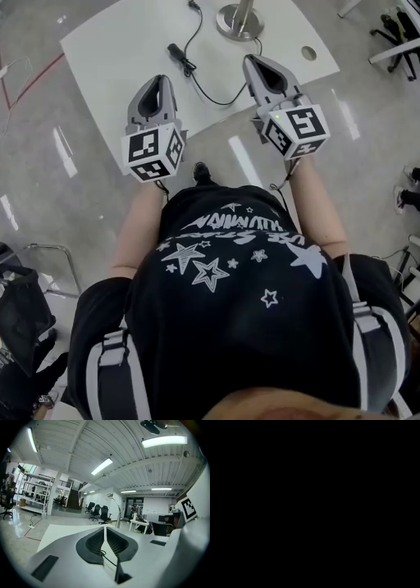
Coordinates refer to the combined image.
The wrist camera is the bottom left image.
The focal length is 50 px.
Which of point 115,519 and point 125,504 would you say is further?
point 125,504

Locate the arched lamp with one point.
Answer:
[110, 495]

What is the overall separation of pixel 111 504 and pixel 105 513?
3.029 feet

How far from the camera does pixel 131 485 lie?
3.006 m

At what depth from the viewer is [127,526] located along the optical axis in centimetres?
311.3

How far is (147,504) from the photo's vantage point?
361.4cm

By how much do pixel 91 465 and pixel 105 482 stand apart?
1595 mm

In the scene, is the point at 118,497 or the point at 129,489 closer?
the point at 129,489

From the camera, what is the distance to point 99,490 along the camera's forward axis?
484.8 centimetres

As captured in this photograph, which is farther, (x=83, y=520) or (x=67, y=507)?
(x=67, y=507)

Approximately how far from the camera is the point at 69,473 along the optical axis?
7.581 ft

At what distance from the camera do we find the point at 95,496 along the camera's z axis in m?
5.049

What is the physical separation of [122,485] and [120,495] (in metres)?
1.058

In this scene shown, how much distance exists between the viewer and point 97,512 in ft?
11.407

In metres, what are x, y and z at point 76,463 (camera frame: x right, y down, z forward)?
(-1.381, -1.935, 1.778)

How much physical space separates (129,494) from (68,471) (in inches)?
207.50

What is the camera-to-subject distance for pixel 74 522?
7.218 feet

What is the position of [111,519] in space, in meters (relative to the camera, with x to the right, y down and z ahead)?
(0.479, 1.216, 3.693)
